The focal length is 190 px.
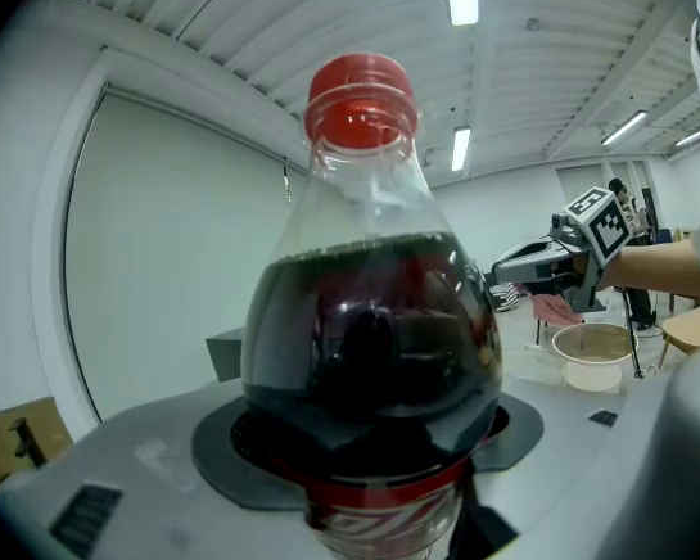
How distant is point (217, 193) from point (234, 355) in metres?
1.128

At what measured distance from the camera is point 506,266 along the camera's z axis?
21.2 centimetres

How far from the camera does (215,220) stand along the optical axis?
3.736 ft

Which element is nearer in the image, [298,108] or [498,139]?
[298,108]

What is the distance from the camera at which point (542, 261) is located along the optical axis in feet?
0.560

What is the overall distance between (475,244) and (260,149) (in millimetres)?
3717

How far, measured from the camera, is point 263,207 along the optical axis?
1535 millimetres

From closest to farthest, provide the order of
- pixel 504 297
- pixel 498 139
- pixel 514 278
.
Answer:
pixel 514 278
pixel 498 139
pixel 504 297

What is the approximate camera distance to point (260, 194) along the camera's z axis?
1506 mm

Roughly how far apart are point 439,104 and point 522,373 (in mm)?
2881

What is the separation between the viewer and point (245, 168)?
1385 mm

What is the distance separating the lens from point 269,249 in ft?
5.075

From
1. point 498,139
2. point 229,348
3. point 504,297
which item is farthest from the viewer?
point 504,297

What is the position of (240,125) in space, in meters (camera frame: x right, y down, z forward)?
(-0.909, -1.234, 1.211)

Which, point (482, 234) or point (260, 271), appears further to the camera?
point (482, 234)

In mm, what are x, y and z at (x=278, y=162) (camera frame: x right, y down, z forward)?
(-748, -1183, 1739)

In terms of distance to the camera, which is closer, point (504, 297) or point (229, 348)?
point (229, 348)

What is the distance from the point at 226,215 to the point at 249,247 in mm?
285

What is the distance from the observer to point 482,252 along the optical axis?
3.198 metres

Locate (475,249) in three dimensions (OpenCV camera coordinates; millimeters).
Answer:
(2404, -573, 3248)

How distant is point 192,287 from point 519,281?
1374 mm

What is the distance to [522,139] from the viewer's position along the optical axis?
1980 millimetres

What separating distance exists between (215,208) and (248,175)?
0.474 metres
